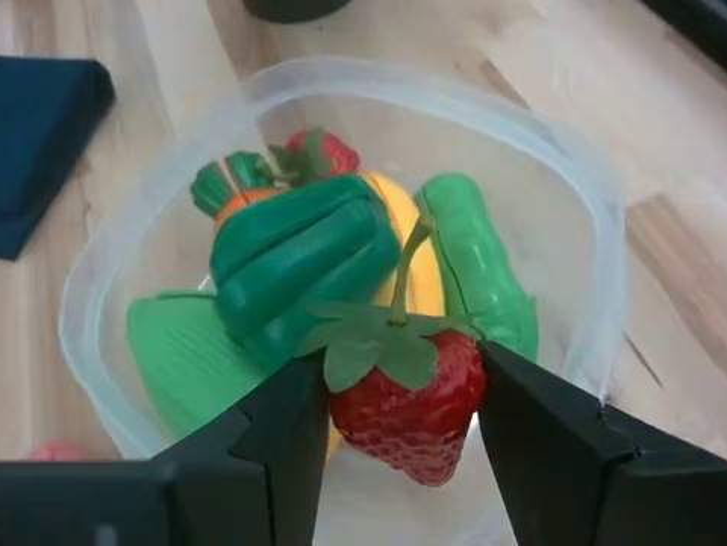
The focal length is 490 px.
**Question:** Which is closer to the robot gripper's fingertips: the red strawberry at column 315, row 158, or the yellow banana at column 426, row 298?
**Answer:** yellow banana

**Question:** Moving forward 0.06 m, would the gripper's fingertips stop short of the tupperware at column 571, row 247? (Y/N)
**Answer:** Y

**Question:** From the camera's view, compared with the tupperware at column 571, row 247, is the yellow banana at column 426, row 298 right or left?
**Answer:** left

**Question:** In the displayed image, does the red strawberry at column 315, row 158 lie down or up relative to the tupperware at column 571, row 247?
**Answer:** up

